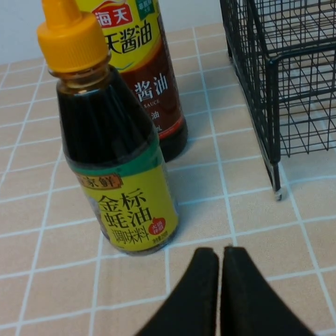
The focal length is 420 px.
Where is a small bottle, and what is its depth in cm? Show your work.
Location: (111, 159)
Opposite edges: (61, 133), (146, 113)
Apparent size = sqrt((146 - 61)**2 + (133 - 113)**2) = 87 px
Physical size ~ 4.8 cm
Depth = focal length * physical size / apparent size = 420 * 4.8 / 87 = 23.2 cm
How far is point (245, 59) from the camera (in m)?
0.360
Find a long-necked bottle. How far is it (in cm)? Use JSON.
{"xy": [144, 70], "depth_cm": 30.2}
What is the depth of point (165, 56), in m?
0.314
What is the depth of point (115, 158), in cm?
23.4
